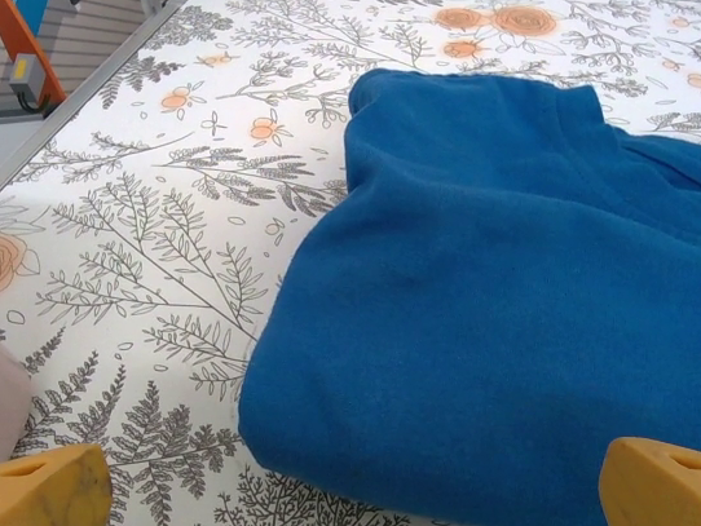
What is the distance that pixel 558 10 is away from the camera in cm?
33.6

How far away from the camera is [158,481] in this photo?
148 millimetres

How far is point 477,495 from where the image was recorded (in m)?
0.114

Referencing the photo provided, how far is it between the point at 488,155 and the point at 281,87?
14.6cm

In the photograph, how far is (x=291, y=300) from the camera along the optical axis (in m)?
0.139

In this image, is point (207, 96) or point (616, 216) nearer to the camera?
point (616, 216)

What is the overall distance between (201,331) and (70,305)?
0.175 ft

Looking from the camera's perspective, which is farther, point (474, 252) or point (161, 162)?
point (161, 162)

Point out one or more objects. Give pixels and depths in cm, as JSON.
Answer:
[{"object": "folded royal-blue t-shirt", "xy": [517, 291], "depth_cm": 13.1}]

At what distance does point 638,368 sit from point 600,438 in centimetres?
2.0

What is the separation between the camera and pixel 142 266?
0.659 ft

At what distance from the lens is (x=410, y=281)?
13.5 centimetres

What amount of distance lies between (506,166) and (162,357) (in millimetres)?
137

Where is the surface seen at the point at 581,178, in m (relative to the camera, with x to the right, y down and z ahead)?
(0.078, -0.028, 0.173)

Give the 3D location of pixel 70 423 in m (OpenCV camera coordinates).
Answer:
(-0.090, 0.052, 0.160)

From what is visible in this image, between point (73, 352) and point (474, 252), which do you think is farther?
point (73, 352)

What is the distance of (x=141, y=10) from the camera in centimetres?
41.8

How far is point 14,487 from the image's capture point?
0.237 feet
